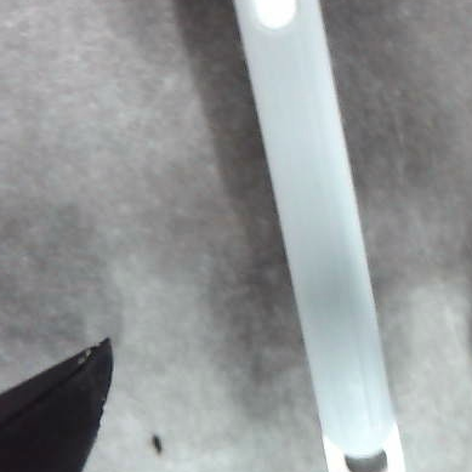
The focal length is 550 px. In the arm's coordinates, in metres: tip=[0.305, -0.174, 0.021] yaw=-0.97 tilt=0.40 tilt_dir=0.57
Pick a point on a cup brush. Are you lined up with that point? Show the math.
Cup brush: pixel (316, 246)
Where the gripper would land: (300, 357)
Gap right in the picture: about 0.004 m
Gap up in the picture: about 0.027 m
Picture right, in the arm's axes = (cos(yaw), sin(yaw)) = (cos(-0.97), sin(-0.97)) = (0.565, -0.825)
Picture up, in the arm's axes = (-sin(yaw), cos(yaw)) = (0.825, 0.565)
Move = gap right * picture right + gap up * picture up = 0.004 * (0.565, -0.825) + 0.027 * (0.825, 0.565) = (0.025, 0.012) m
New position = tip + move = (0.305, -0.174) + (0.025, 0.012) = (0.330, -0.162) m
Distance to move = sqrt(0.025^2 + 0.012^2) = 0.028 m
Lined up (within 0.02 m)? 0.028 >= 0.02, so no
